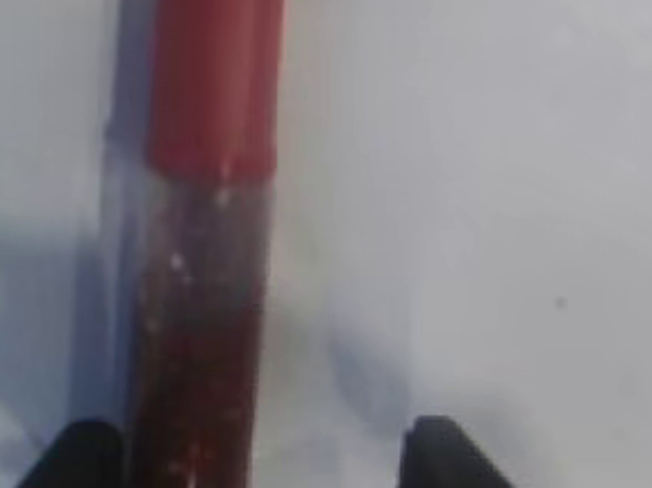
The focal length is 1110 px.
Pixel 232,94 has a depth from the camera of 4.2 in.
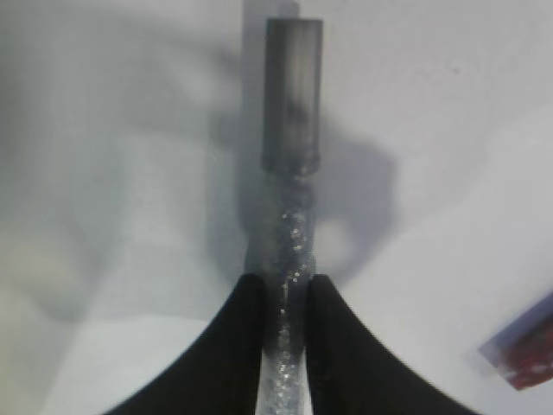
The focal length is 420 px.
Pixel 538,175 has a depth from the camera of 4.6 in.
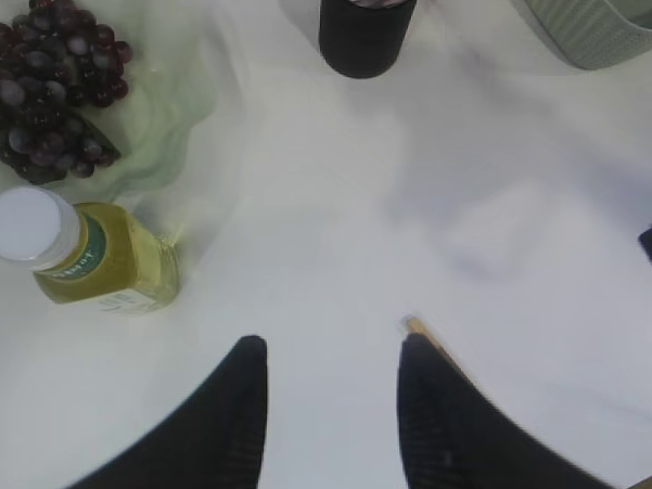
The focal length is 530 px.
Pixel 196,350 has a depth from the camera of 17.7 in.
